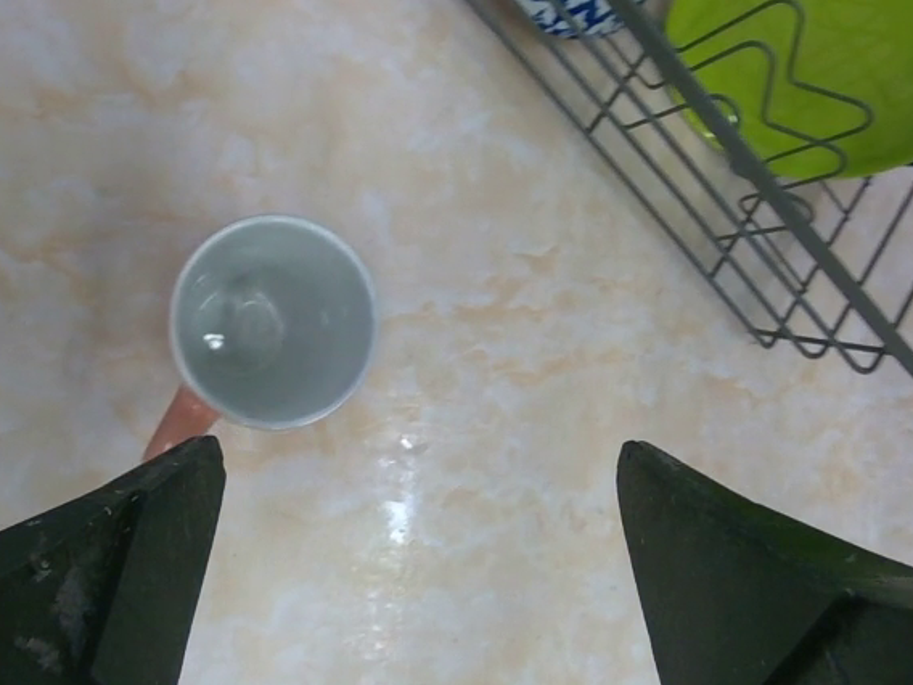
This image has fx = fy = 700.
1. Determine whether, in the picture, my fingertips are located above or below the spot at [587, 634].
Above
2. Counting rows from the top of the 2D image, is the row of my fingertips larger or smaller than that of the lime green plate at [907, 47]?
Larger
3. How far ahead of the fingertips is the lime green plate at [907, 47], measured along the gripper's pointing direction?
~23.3 centimetres
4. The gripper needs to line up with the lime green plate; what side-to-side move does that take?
Right 22.4 centimetres
